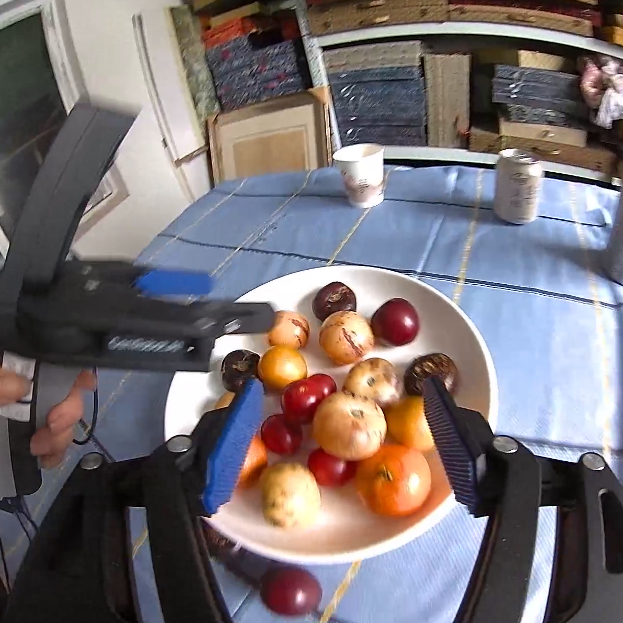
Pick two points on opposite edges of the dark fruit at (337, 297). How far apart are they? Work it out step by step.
Real size ≈ 4.0 cm
Endpoints: (312, 306), (353, 293)
Apparent size = sqrt((353 - 312)^2 + (306 - 293)^2) = 43 px
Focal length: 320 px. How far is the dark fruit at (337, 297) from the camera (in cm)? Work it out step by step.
Distance from the camera = focal length * real size / apparent size = 320 * 4.0 / 43 = 29.8 cm
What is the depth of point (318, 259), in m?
0.399
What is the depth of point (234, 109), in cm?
131.3
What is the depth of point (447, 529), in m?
0.164
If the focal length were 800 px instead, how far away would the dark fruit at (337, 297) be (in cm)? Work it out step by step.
Distance from the camera = focal length * real size / apparent size = 800 * 4.0 / 43 = 74.4 cm
